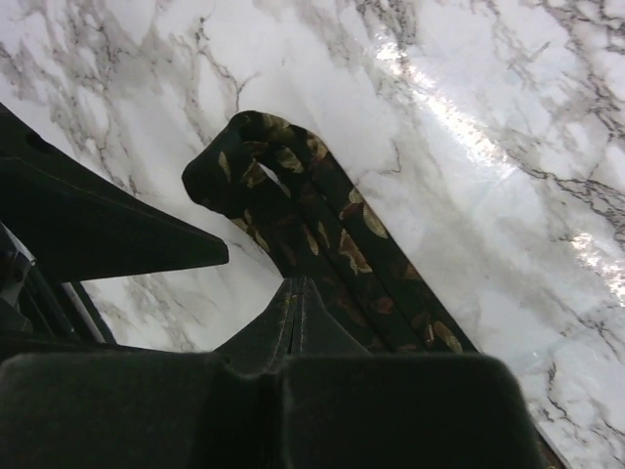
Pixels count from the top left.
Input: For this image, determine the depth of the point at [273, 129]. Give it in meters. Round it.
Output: 0.20 m
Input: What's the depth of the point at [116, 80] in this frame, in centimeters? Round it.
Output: 27 cm
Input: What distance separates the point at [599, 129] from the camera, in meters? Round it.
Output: 0.16 m
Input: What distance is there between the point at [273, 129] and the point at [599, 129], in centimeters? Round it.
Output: 15 cm
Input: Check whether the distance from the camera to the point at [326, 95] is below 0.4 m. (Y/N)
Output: Y
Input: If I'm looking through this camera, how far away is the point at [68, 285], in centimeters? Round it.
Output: 32 cm
